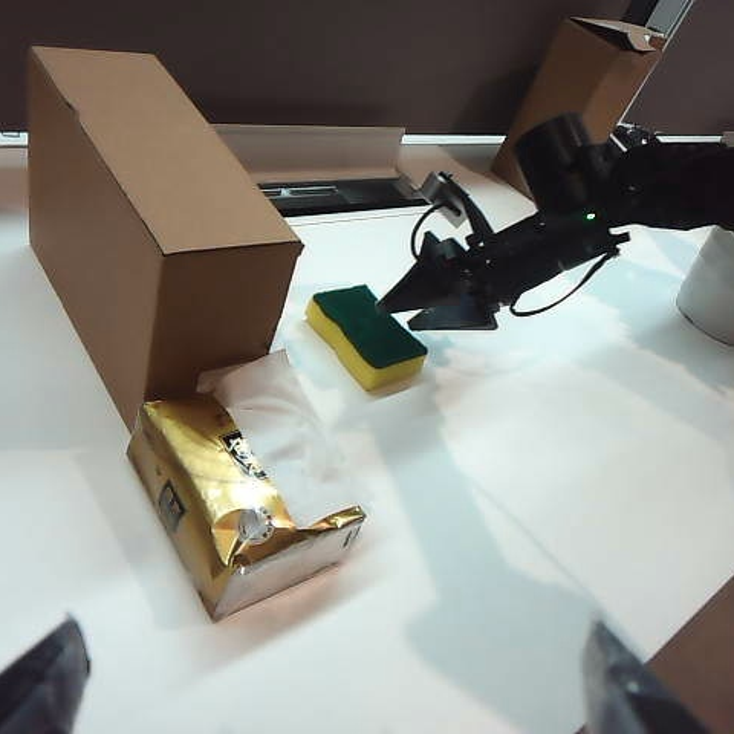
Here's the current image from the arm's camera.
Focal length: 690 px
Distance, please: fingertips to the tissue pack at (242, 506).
334 millimeters
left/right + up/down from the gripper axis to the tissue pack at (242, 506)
left by 87 millimeters and down by 194 millimeters
